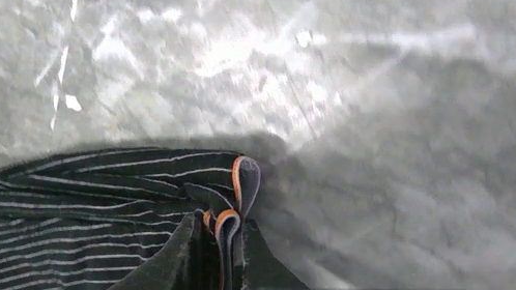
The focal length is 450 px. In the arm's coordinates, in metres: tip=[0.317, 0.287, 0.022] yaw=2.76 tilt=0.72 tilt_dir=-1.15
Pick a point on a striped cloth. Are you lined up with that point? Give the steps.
Striped cloth: pixel (31, 231)
Spot straight below the gripper: (243, 214)
Offset right in the image ≈ -0.118 m
Offset up in the image ≈ -0.039 m
Image right, in the arm's axes = (cos(yaw), sin(yaw)) = (cos(2.76), sin(2.76)) = (-0.928, 0.372)
Image up, in the arm's axes = (-sin(yaw), cos(yaw)) = (-0.372, -0.928)
Move = offset right × image right + offset up × image up = -0.118 × (-0.928, 0.372) + (-0.039) × (-0.372, -0.928) = (0.124, -0.008) m
New position = tip + move = (0.317, 0.287) + (0.124, -0.008) = (0.441, 0.279) m
Distance to move = √(0.124² + (-0.008)²) = 0.124 m
Lined up (within 0.02 m)? 0.124 ≥ 0.02, so no
